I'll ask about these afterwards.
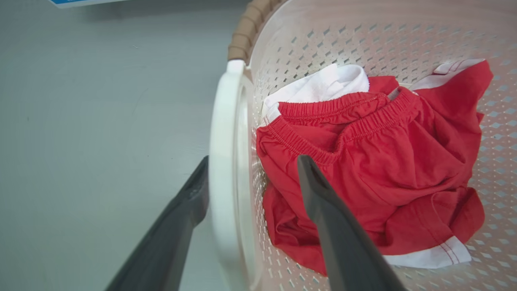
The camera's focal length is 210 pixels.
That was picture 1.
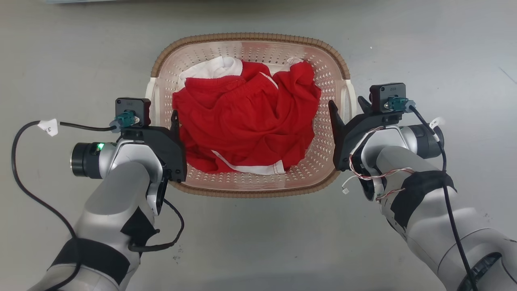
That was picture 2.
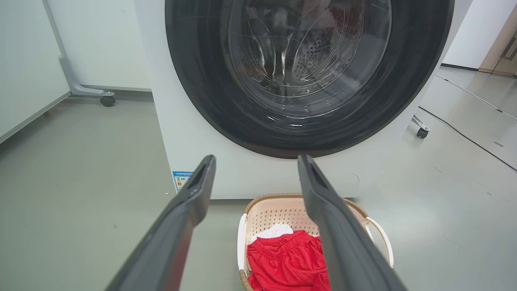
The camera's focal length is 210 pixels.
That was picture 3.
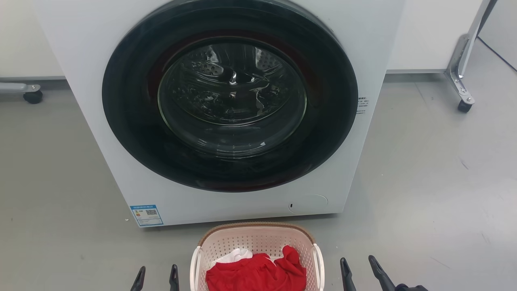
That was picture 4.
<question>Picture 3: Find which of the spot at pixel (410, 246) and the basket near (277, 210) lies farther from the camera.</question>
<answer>the spot at pixel (410, 246)</answer>
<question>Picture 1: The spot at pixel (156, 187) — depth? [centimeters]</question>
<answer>about 24.4 cm</answer>
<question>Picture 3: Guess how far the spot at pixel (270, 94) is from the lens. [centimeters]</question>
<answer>about 47.4 cm</answer>
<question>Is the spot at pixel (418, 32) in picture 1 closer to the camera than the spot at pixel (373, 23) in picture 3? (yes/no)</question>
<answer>yes</answer>
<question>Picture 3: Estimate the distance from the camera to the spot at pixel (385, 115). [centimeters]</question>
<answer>about 45.8 cm</answer>
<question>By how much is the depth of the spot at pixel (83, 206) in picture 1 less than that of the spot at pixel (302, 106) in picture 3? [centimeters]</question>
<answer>25.1 cm</answer>
